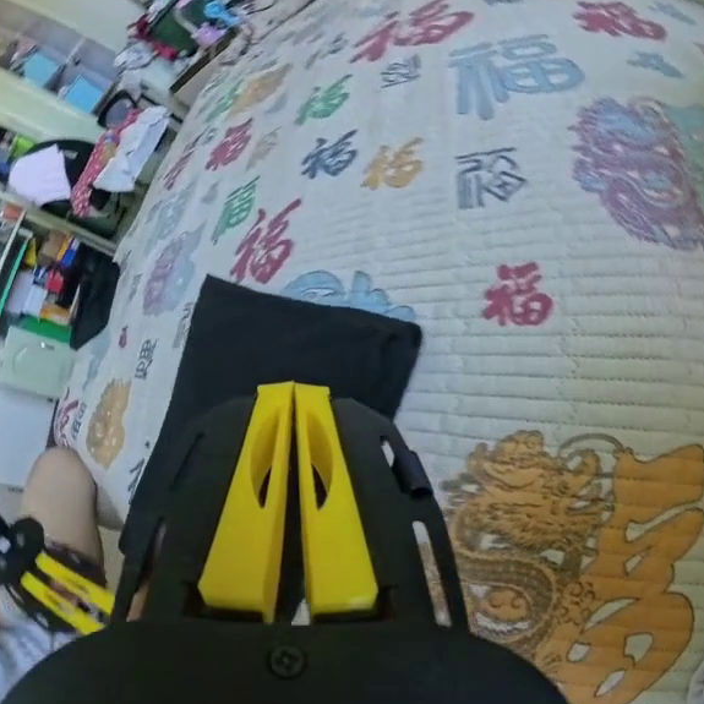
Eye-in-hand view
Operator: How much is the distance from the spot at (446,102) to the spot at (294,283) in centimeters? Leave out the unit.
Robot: 25
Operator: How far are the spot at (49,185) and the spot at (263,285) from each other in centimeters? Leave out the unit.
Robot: 174
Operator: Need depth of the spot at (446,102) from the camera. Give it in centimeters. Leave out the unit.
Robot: 30
